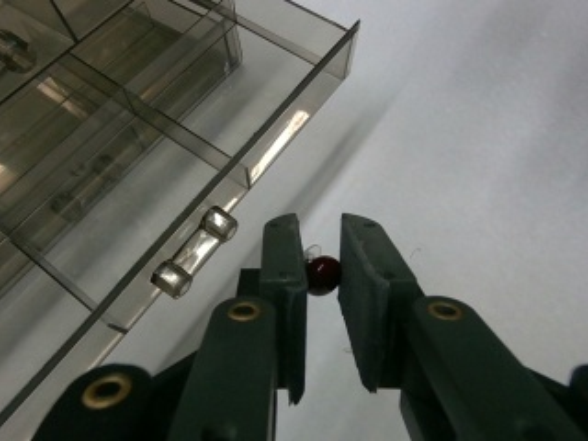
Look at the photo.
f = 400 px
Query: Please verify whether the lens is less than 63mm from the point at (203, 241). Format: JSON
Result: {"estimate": false}
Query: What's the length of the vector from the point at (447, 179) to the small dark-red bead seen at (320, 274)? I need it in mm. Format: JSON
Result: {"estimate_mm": 135}
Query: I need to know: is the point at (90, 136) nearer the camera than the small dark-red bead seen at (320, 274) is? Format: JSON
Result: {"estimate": false}
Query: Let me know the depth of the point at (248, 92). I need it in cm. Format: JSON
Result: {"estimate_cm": 23.2}
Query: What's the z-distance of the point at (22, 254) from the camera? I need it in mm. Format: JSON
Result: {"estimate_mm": 178}
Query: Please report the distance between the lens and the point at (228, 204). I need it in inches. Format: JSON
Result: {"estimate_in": 6.1}
